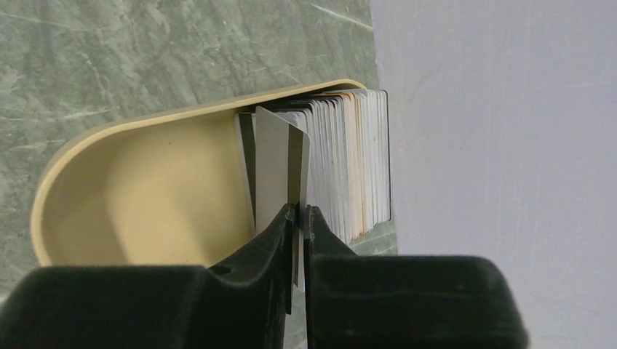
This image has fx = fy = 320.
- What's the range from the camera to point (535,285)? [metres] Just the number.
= 0.246
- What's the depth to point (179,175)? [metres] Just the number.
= 0.164
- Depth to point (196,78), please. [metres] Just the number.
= 0.171
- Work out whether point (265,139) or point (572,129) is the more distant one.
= point (572,129)
